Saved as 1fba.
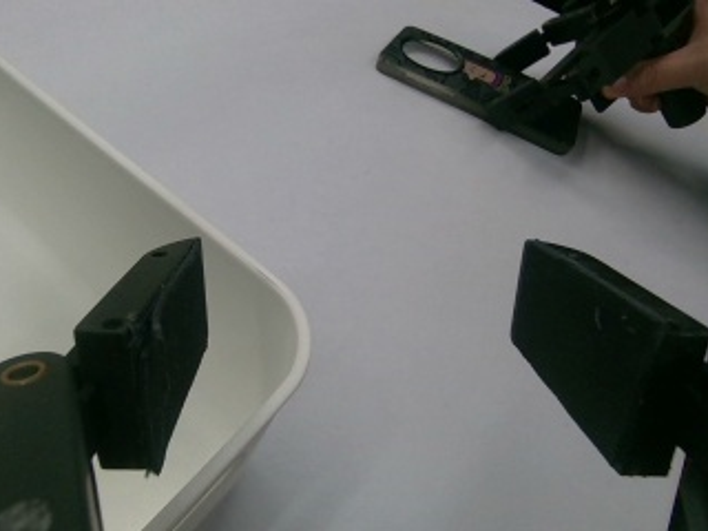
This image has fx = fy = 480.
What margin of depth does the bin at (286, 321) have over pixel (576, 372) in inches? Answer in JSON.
{"value_in": 1.1}
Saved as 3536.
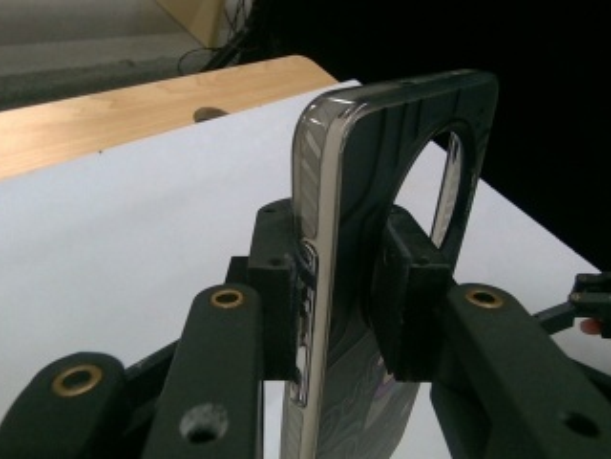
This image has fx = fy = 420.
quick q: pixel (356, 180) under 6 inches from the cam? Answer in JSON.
{"value": true}
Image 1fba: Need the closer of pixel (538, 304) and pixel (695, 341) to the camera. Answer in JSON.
{"value": "pixel (695, 341)"}
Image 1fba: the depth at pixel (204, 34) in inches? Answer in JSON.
{"value_in": 14.0}
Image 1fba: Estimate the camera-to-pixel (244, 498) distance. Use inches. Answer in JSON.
{"value_in": 6.8}
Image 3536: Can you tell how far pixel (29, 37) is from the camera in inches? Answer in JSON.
{"value_in": 59.2}
